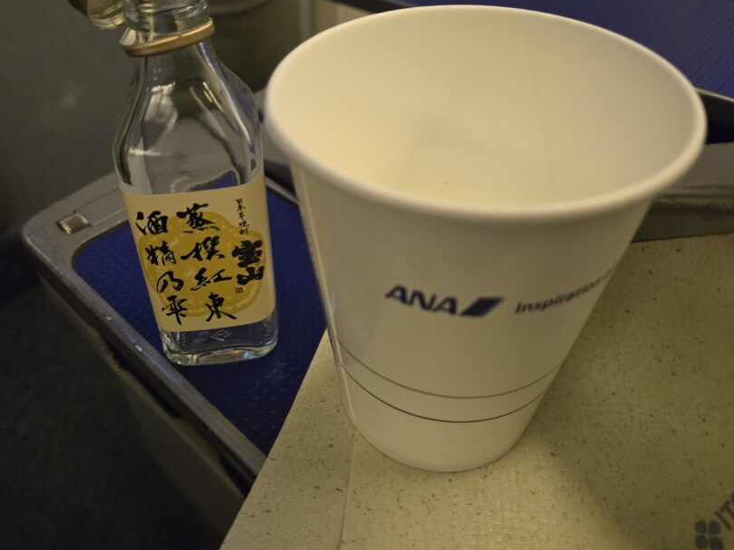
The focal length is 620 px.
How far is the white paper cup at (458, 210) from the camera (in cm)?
14.2
